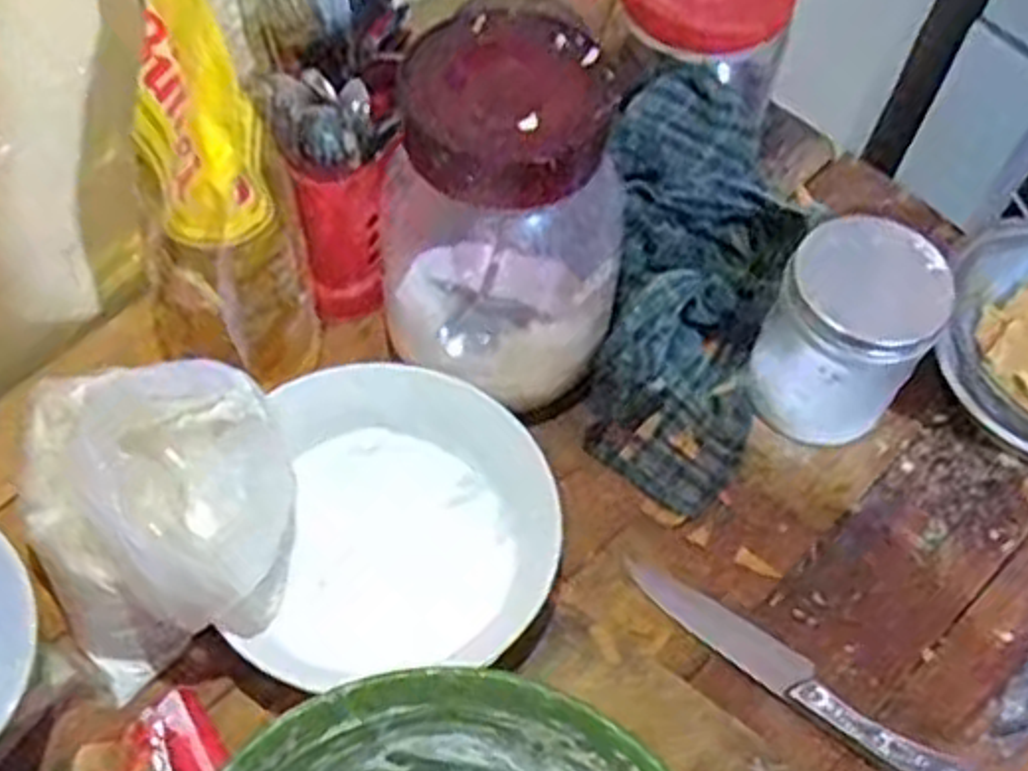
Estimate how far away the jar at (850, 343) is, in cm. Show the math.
Endpoints: (905, 226), (784, 438)
Actual span ≈ 14.1 cm
Span in the image = √((905 - 784)² + (438 - 226)²) = 244 px
Focal length ≈ 1120 px
Distance from the camera = focal length · actual span / span in the image = 1120 · 14.1 / 244 = 64.7 cm
